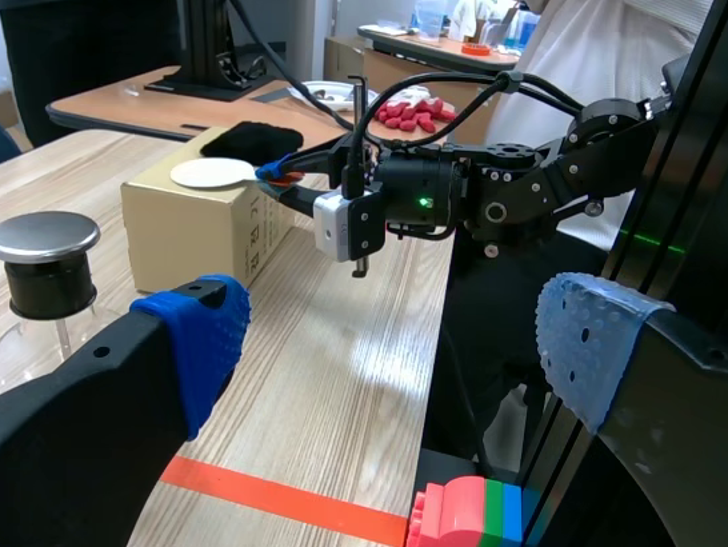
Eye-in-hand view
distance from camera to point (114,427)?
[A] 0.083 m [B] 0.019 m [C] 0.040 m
A
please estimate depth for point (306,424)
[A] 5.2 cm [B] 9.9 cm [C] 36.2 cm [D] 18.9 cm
C
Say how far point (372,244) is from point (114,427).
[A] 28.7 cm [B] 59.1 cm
A
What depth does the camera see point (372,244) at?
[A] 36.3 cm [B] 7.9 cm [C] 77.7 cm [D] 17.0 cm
A
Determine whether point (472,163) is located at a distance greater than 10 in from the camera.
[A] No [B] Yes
B
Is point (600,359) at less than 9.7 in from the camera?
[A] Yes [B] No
A
